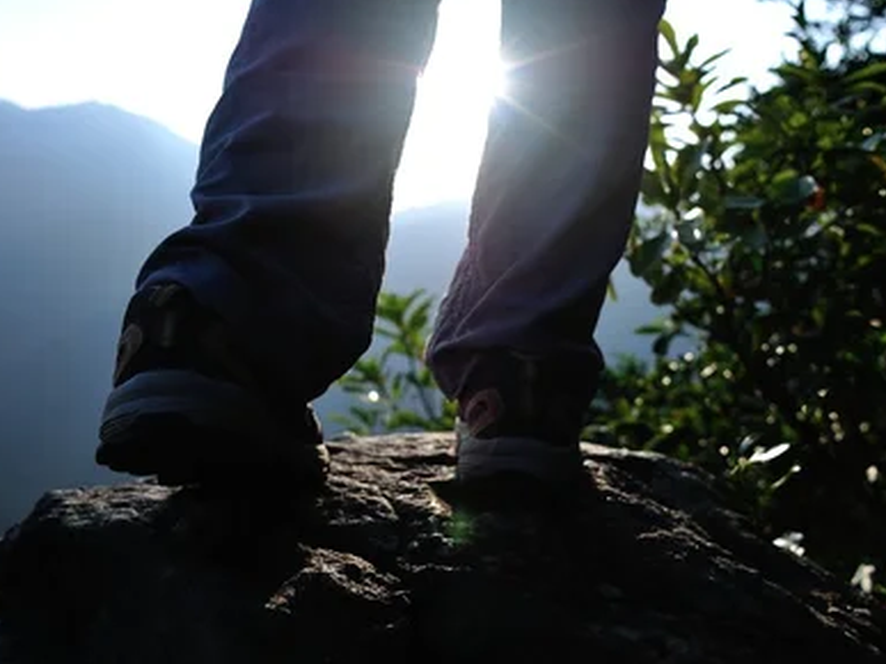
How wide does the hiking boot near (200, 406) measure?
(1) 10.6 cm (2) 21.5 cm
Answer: (1) 10.6 cm
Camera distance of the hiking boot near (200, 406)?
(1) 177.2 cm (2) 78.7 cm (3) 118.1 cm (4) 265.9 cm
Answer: (2) 78.7 cm
